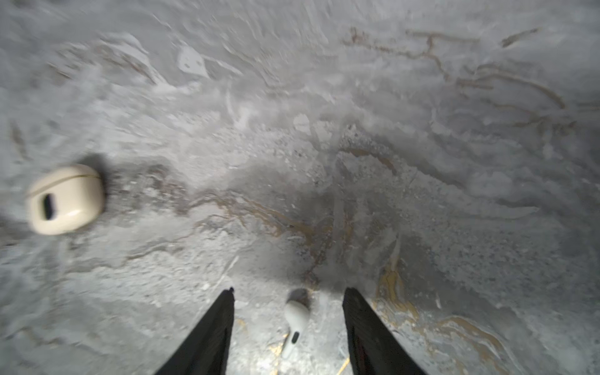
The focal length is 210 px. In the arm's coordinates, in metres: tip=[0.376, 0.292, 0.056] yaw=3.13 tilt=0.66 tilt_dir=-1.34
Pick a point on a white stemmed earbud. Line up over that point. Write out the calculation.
White stemmed earbud: at (297, 313)
Going straight down, the gripper lands at: (299, 275)
Gap right in the image ≈ -0.002 m
Gap up in the image ≈ -0.021 m
Image right, in the arm's axes = (cos(yaw), sin(yaw)) = (cos(3.13), sin(3.13)) = (-1.000, 0.012)
Image up, in the arm's axes = (-sin(yaw), cos(yaw)) = (-0.012, -1.000)
Move = gap right * image right + gap up * image up = -0.002 * (-1.000, 0.012) + (-0.021) * (-0.012, -1.000) = (0.002, 0.021) m
New position = tip + move = (0.376, 0.292) + (0.002, 0.021) = (0.378, 0.313) m
Length of the move = sqrt(0.002^2 + 0.021^2) = 0.021 m
Already lined up (within 0.02 m)? 0.021 >= 0.02, so no
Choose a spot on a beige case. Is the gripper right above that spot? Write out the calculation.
Beige case: at (65, 197)
Going straight down, the gripper lands at: (299, 275)
Gap right in the image ≈ -0.167 m
Gap up in the image ≈ 0.051 m
Image right, in the arm's axes = (cos(yaw), sin(yaw)) = (cos(3.13), sin(3.13)) = (-1.000, 0.012)
Image up, in the arm's axes = (-sin(yaw), cos(yaw)) = (-0.012, -1.000)
Move = gap right * image right + gap up * image up = -0.167 * (-1.000, 0.012) + 0.051 * (-0.012, -1.000) = (0.166, -0.053) m
New position = tip + move = (0.376, 0.292) + (0.166, -0.053) = (0.542, 0.239) m
Length of the move = sqrt(0.166^2 + (-0.053)^2) = 0.174 m
Lined up (within 0.02 m)? 0.174 >= 0.02, so no
